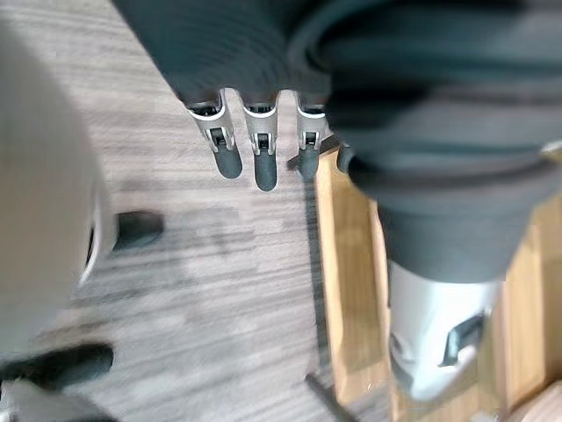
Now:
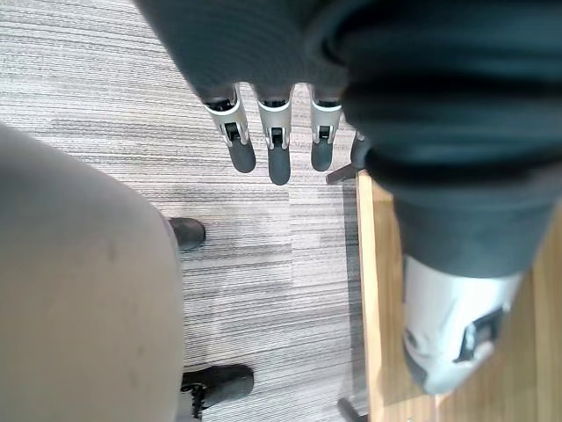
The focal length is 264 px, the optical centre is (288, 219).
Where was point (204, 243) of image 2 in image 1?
[163, 234]
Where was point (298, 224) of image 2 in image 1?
[260, 211]
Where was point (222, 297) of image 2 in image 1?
[185, 287]
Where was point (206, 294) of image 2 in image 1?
[168, 286]
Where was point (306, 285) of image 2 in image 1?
[271, 269]
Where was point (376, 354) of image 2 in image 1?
[338, 328]
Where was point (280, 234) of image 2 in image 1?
[243, 222]
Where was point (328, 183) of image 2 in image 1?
[289, 169]
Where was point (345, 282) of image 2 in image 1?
[308, 264]
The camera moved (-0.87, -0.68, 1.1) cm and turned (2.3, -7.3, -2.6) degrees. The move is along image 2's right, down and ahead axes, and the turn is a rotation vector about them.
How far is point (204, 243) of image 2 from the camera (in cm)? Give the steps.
Match in image 1: (163, 234)
Lens distortion: small
With the camera's turn undone = (163, 234) rotated by (-2.3, 7.3, 2.6) degrees = (201, 239)
Shift in y = 239 - 243 = -4 px, too small to triangulate
Depth by eye: about 52.9 cm
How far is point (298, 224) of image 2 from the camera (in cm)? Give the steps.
Match in image 1: (260, 211)
Lens distortion: small
With the camera's turn undone = (260, 211) rotated by (-2.3, 7.3, 2.6) degrees = (294, 221)
Shift in x = 294 - 298 = -4 px, too small to triangulate
Depth by eye: about 59.4 cm
